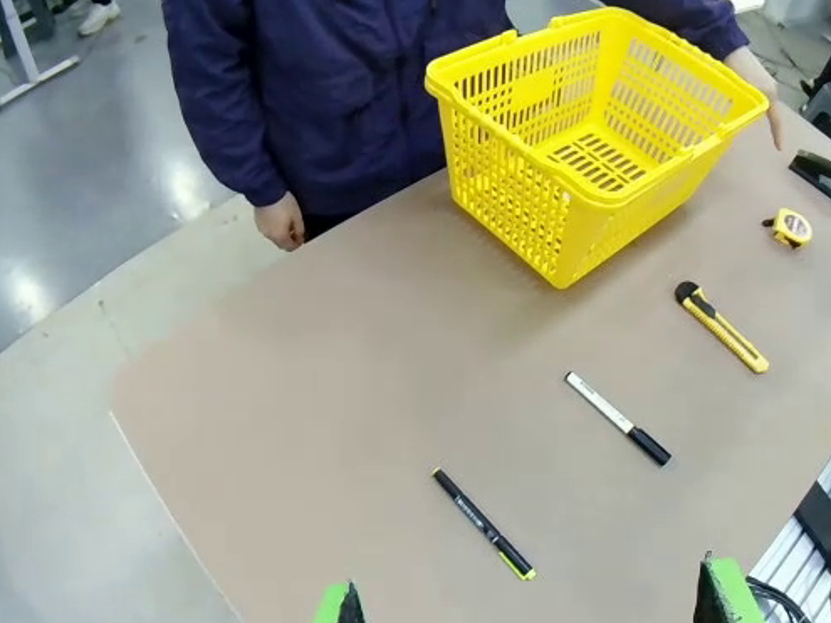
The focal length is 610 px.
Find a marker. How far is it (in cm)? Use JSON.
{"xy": [497, 539], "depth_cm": 54.2}
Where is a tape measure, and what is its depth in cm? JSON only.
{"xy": [791, 229], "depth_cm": 78.5}
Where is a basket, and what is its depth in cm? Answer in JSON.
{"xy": [586, 125], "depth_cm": 81.5}
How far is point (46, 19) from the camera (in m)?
2.276
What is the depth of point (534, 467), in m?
0.583
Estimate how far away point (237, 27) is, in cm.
56.2
